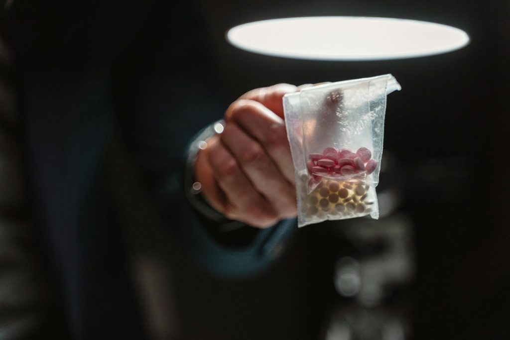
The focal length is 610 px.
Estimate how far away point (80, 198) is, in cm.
58.1
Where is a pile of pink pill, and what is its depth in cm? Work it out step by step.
Pixel: (341, 163)
Opposite edges: (306, 165), (377, 162)
Span in pixels = √((377 - 306)² + (165 - 162)²) = 71 px
Actual span ≈ 4.5 cm
Distance = focal length · actual span / span in pixels = 610 · 4.5 / 71 = 38.7 cm
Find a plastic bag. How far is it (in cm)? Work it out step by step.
Pixel: (337, 147)
Opposite edges: (327, 219), (347, 80)
Span in pixels = √((347 - 327)² + (219 - 80)²) = 140 px
Actual span ≈ 9.0 cm
Distance = focal length · actual span / span in pixels = 610 · 9.0 / 140 = 39.2 cm
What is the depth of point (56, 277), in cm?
54.3
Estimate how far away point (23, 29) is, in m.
0.56
